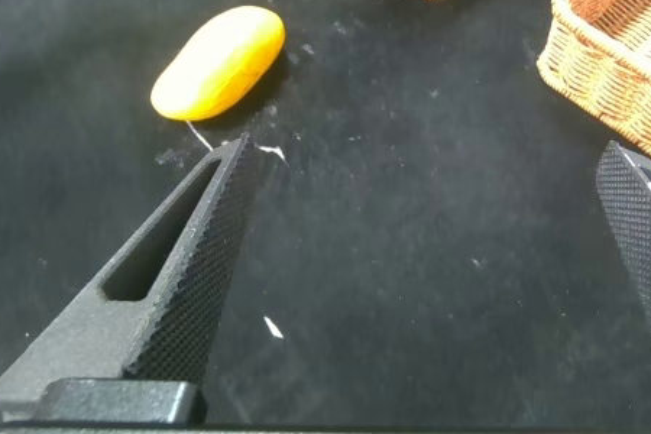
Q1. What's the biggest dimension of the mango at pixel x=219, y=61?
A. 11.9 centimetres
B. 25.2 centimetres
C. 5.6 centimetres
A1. A

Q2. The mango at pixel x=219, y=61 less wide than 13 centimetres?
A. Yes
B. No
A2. A

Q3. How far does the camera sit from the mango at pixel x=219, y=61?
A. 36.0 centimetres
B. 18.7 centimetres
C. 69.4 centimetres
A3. A

